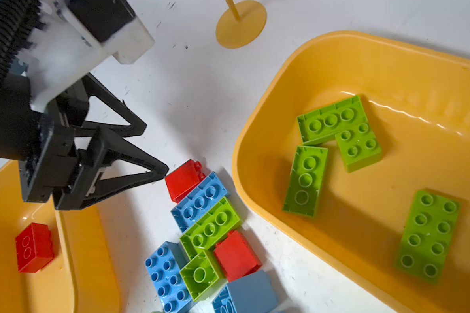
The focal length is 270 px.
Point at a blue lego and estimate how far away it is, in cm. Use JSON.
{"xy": [210, 191], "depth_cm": 29.0}
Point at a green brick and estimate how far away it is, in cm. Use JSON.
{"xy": [434, 213], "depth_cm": 21.1}
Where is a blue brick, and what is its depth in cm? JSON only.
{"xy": [247, 298], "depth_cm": 22.1}
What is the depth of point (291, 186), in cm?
25.5
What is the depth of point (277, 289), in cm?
24.5
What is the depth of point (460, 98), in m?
0.207
